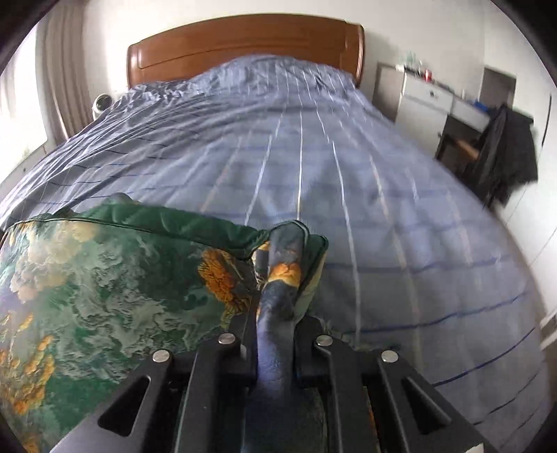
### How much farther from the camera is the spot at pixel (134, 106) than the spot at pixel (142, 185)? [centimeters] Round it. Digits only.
61

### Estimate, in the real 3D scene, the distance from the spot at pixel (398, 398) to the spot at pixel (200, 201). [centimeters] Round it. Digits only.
23

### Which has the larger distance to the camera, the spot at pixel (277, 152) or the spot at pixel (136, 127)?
spot at pixel (136, 127)

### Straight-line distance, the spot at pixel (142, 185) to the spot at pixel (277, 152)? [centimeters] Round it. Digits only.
20

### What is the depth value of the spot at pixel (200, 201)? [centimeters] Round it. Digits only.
22

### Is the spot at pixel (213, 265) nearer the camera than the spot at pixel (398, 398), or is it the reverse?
spot at pixel (398, 398)

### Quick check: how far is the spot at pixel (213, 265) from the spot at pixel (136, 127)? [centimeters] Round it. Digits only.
64

